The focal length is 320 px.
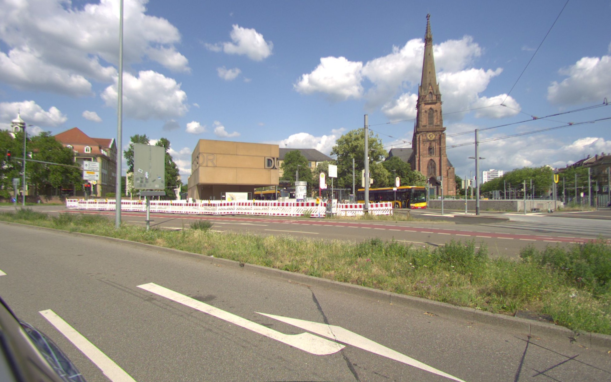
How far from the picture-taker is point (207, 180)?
34.6 metres

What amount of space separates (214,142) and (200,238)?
2655cm

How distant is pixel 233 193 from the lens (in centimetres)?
3911

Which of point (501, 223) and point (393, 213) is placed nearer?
point (501, 223)

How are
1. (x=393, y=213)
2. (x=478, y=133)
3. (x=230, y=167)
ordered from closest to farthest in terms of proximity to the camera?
1. (x=393, y=213)
2. (x=478, y=133)
3. (x=230, y=167)

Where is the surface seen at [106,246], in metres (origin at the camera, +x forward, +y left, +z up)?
(9.19, 5.62, -1.59)

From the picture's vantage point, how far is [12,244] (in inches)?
400

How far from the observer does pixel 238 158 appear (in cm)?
3596

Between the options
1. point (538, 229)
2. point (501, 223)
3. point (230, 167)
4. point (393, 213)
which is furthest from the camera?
point (230, 167)

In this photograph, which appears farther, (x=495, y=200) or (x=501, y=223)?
(x=495, y=200)

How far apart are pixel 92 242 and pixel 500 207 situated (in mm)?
41606

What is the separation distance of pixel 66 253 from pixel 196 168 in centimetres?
3086

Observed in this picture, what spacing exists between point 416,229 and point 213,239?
9.23 meters

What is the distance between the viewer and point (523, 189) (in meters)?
32.9

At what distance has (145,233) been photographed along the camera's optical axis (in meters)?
11.0

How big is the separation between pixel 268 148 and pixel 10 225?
24.4m

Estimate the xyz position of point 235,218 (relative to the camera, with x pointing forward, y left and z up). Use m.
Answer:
(22.89, 4.71, -2.02)

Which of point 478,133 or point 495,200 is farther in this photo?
point 495,200

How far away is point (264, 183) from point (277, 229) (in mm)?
22736

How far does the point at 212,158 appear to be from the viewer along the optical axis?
114 feet

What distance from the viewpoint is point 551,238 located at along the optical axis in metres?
11.6

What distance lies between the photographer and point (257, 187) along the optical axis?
40.9m

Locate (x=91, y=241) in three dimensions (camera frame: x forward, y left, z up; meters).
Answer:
(10.27, 6.78, -1.63)
